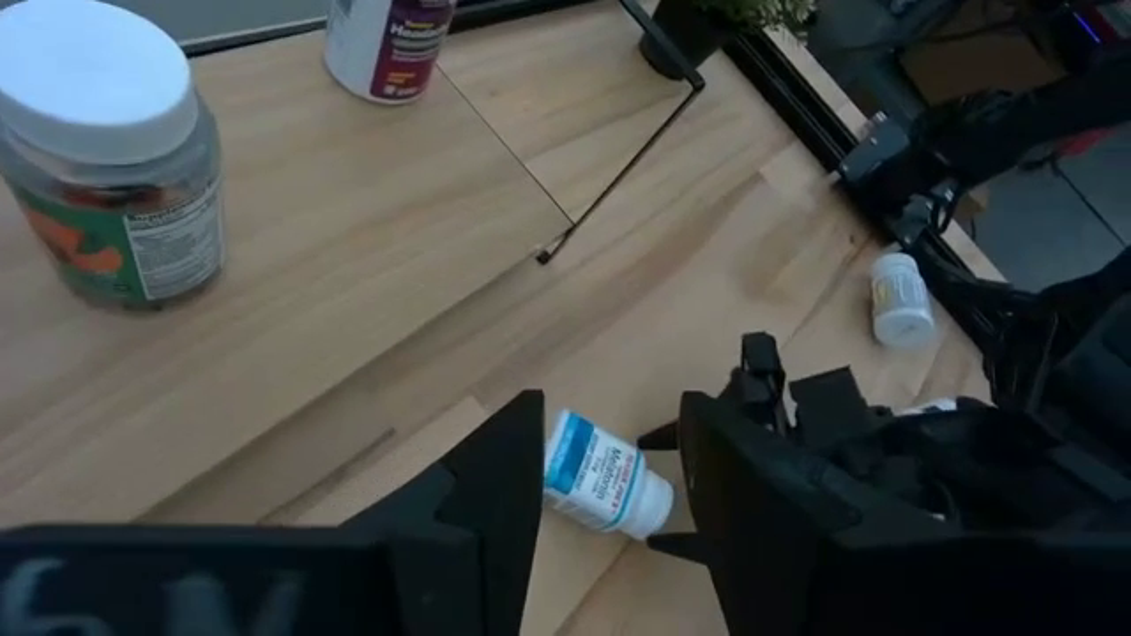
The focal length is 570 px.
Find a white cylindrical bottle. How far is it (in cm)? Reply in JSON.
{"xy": [603, 486], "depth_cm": 32.5}
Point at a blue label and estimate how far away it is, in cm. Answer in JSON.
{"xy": [571, 449], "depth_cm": 32.6}
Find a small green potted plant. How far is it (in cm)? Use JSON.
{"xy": [700, 37], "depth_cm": 56.3}
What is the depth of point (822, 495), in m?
0.067
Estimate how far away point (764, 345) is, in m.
0.368
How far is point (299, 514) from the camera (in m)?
0.285
